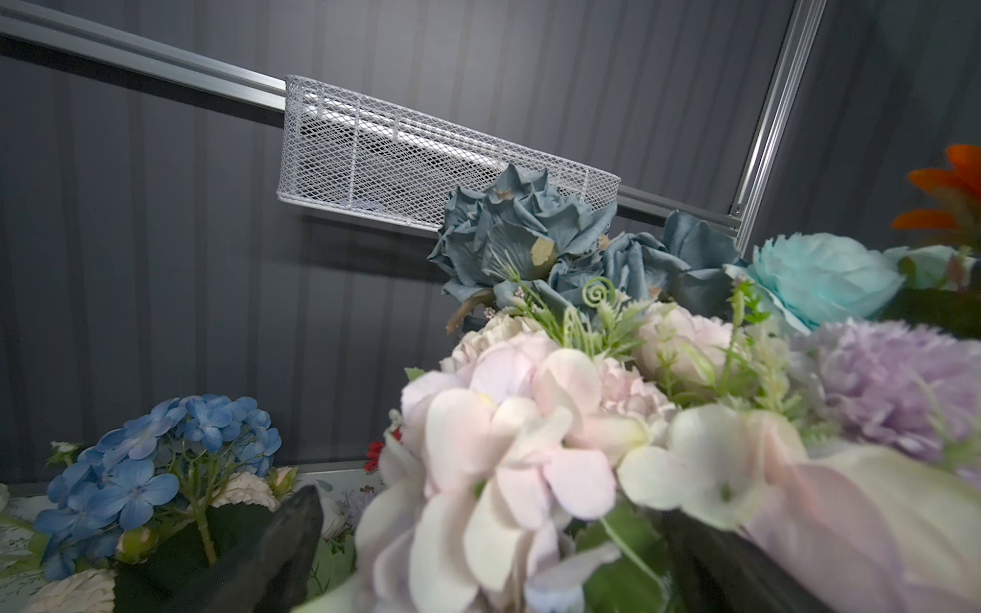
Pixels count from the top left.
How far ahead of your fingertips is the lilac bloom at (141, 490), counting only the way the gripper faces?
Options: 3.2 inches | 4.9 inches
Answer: 4.9 inches
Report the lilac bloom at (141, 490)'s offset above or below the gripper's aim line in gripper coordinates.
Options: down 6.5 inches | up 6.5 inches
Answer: down 6.5 inches
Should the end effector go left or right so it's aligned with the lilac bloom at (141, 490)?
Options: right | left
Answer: left
